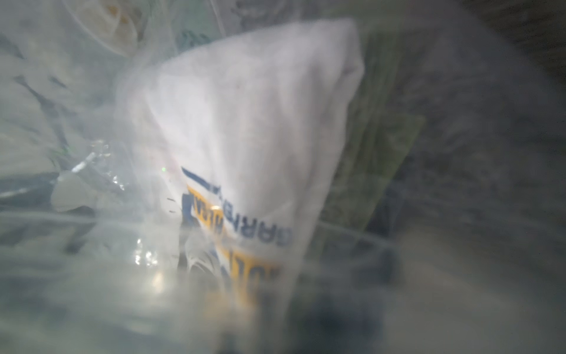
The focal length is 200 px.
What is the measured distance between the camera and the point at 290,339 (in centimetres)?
6.4

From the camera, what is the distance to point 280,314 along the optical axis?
0.332 ft

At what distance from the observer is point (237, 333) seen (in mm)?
94

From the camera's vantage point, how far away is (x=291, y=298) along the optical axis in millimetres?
111

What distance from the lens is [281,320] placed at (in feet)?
0.32

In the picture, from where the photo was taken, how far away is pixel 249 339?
64mm
